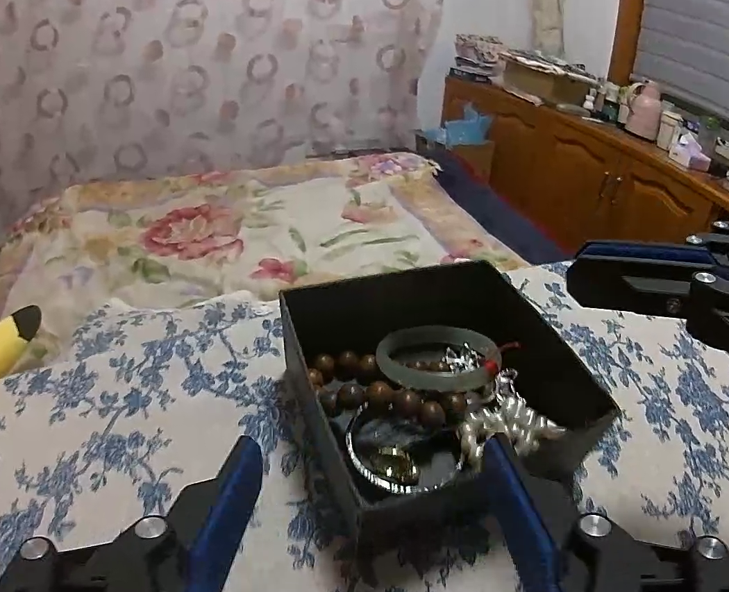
<question>From where this photo was taken, how far away is the spot at (55, 543)? Answer in cm. Leave out the unit.</question>
<answer>14.3</answer>
<question>Of the spot at (369, 30) and the spot at (689, 459), which one is farther from the camera?</question>
<answer>spot at (369, 30)</answer>
<question>The spot at (546, 521) and the spot at (560, 174): distance? Answer in cm. Leave out the unit.</question>
<answer>171.4</answer>
<question>Compute the depth of the spot at (560, 174) in camera coordinates. Answer in cm. Leave out the unit.</question>
<answer>152.4</answer>
<question>The spot at (546, 521) vs the spot at (412, 398), which is nearer the lens?</question>
<answer>spot at (546, 521)</answer>
